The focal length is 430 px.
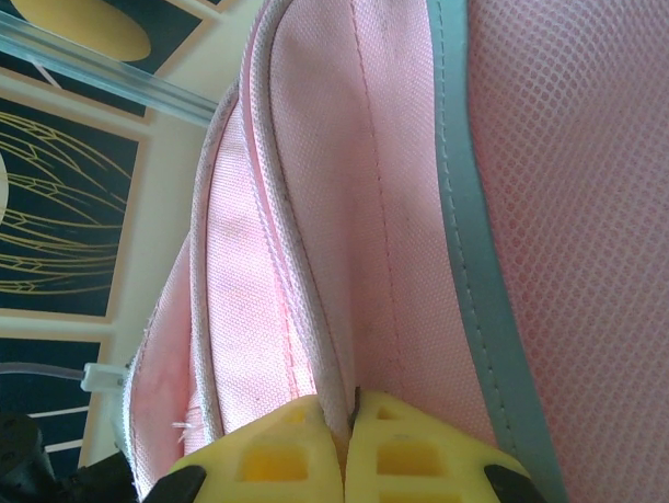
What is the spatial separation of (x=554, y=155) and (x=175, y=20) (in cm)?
61.0

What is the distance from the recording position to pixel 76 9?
0.578m

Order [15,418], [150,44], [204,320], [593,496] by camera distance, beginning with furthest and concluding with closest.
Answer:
[150,44] > [15,418] > [204,320] > [593,496]

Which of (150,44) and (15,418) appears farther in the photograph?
(150,44)

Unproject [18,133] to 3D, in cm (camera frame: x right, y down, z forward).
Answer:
(-47.6, -17.8, 64.5)

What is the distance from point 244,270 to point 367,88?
0.192 ft

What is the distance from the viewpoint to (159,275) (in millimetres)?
763

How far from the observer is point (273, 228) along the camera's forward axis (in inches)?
3.62

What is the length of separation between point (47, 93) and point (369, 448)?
31.58 inches

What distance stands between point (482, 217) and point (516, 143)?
0.022 metres

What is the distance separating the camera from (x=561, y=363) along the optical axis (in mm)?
93

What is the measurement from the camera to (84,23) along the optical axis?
60.9cm

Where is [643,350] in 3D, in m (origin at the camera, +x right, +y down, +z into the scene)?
(0.067, 0.021, 0.092)

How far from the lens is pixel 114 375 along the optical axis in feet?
1.135

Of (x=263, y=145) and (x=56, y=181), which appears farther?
(x=56, y=181)

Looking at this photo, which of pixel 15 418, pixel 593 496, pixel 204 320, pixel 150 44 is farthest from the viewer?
pixel 150 44

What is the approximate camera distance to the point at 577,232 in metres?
0.099

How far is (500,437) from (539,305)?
0.099 feet

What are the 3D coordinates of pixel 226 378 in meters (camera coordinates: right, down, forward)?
(-0.028, 0.032, 0.109)

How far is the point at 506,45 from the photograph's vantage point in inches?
4.13

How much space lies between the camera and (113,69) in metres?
0.703

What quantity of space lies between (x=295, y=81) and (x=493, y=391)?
82 millimetres

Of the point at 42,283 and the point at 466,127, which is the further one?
the point at 42,283
